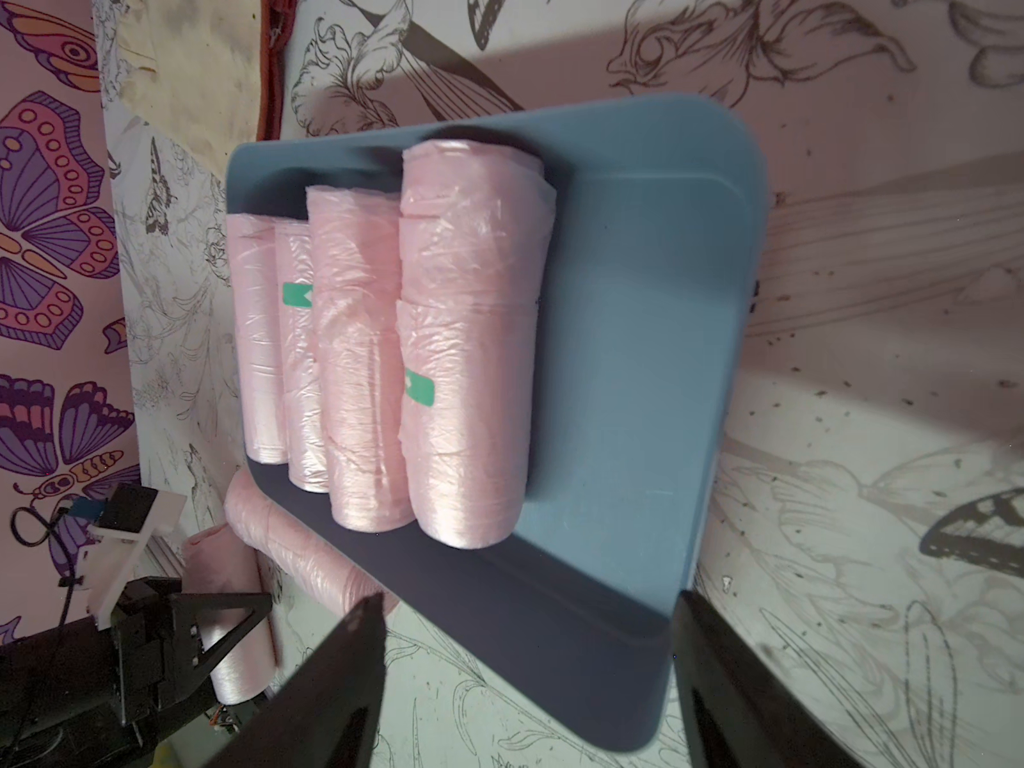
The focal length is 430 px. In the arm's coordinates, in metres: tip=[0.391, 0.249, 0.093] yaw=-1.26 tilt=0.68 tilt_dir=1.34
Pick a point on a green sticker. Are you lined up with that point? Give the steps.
Green sticker: at (418, 382)
Where the gripper would land, going straight down: (657, 497)
Offset right in the picture ≈ -0.075 m
Offset up in the picture ≈ 0.040 m
Picture right, in the arm's axes = (cos(yaw), sin(yaw)) = (cos(-1.26), sin(-1.26)) = (0.306, -0.952)
Picture up, in the arm's axes = (-sin(yaw), cos(yaw)) = (0.952, 0.306)
Move = offset right × picture right + offset up × picture up = -0.075 × (0.306, -0.952) + 0.040 × (0.952, 0.306) = (0.015, 0.084) m
New position = tip + move = (0.391, 0.249) + (0.015, 0.084) = (0.406, 0.333) m
Distance to move = √(0.015² + 0.084²) = 0.085 m
Lined up (within 0.02 m)? 0.085 ≥ 0.02, so no
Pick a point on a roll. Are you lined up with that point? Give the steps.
Roll: at (354, 217)
Where the gripper would land, going straight down: (657, 497)
Offset right in the picture ≈ -0.104 m
Offset up in the picture ≈ 0.096 m
Picture right, in the arm's axes = (cos(yaw), sin(yaw)) = (cos(-1.26), sin(-1.26)) = (0.306, -0.952)
Picture up, in the arm's axes = (-sin(yaw), cos(yaw)) = (0.952, 0.306)
Move = offset right × picture right + offset up × picture up = -0.104 × (0.306, -0.952) + 0.096 × (0.952, 0.306) = (0.060, 0.128) m
New position = tip + move = (0.391, 0.249) + (0.060, 0.128) = (0.451, 0.377) m
Distance to move = √(0.060² + 0.128²) = 0.141 m
Lined up (within 0.02 m)? 0.141 ≥ 0.02, so no
